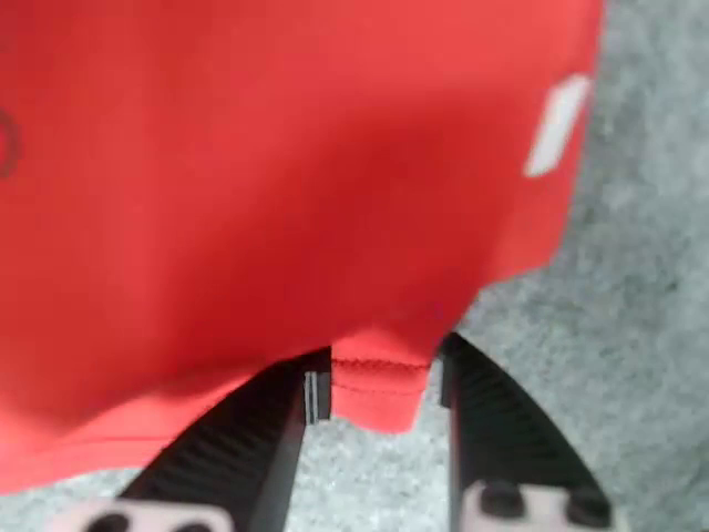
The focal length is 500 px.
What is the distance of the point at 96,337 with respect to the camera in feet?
0.35

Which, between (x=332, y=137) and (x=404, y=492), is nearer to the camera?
(x=332, y=137)

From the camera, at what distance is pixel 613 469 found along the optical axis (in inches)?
6.29

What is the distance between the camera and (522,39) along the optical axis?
0.288ft

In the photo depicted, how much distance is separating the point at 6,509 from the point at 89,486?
2.6 cm

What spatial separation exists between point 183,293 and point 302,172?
0.120 ft

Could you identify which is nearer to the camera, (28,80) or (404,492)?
(28,80)

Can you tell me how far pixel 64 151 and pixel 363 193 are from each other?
0.05m

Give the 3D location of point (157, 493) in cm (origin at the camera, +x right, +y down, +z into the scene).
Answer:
(-3.2, 3.7, 8.1)

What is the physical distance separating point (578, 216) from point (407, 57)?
54mm

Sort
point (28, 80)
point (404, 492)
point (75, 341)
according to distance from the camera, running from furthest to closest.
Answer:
1. point (404, 492)
2. point (75, 341)
3. point (28, 80)

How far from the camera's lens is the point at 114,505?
0.243 ft

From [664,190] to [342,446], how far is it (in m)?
0.10

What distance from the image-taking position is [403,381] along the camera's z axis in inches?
4.74

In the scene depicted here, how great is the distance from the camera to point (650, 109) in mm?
103

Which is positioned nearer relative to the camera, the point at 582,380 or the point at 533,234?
the point at 533,234

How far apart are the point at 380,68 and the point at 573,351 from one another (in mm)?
91

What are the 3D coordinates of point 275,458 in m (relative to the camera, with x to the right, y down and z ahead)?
(-0.014, 0.034, 0.090)

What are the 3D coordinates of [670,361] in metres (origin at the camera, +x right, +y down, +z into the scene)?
(0.089, 0.026, 0.140)

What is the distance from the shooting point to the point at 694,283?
0.13 meters

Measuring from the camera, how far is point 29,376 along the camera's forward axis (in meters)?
0.11

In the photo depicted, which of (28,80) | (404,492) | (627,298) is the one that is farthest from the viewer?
(404,492)

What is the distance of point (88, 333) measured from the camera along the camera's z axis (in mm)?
106
